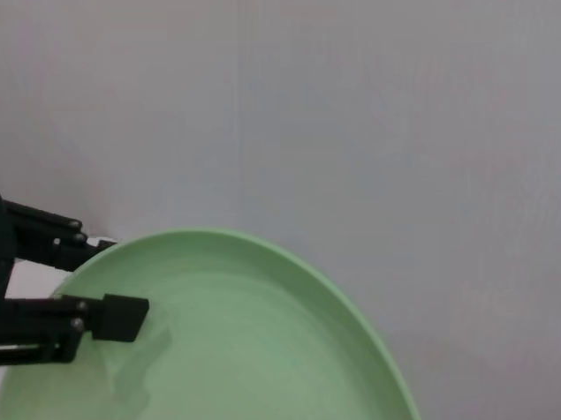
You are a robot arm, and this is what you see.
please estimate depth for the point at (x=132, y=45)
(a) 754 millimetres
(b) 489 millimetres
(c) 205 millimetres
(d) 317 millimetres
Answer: b
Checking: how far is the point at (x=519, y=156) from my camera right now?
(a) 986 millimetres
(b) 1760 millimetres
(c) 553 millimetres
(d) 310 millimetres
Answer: d
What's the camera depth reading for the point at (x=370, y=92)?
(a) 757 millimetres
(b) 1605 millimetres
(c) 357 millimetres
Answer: c
